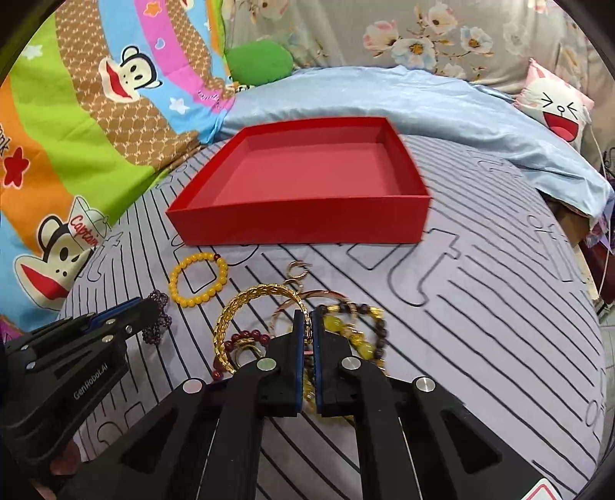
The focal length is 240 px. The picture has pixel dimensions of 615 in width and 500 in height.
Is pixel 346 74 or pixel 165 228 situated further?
pixel 346 74

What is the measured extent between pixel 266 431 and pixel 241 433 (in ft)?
0.315

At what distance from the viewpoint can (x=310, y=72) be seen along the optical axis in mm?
883

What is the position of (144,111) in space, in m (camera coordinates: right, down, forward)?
(-0.372, -0.334, 0.366)

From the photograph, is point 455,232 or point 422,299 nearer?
point 422,299

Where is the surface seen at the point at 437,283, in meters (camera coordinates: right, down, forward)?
(0.103, 0.020, 0.171)

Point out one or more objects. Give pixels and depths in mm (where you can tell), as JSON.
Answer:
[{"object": "cat cushion", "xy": [554, 107]}, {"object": "yellow bead bracelet", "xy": [175, 289]}, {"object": "empty red box", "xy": [300, 223], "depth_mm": 195}, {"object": "dark red bead bracelet", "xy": [246, 334]}, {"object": "yellow-and-dark bead bracelet", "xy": [346, 330]}, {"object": "gold chain bangle", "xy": [227, 317]}]

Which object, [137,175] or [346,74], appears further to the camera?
[346,74]

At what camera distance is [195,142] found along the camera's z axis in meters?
0.454

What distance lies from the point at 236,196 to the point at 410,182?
0.681 ft

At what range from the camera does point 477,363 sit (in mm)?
123

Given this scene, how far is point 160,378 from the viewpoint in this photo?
0.480 ft

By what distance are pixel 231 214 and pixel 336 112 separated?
378 millimetres

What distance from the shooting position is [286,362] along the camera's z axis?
8.3cm

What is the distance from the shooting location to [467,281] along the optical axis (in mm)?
167

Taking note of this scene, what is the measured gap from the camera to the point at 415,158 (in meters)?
0.307

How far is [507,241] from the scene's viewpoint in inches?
7.25

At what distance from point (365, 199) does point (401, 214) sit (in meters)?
0.033
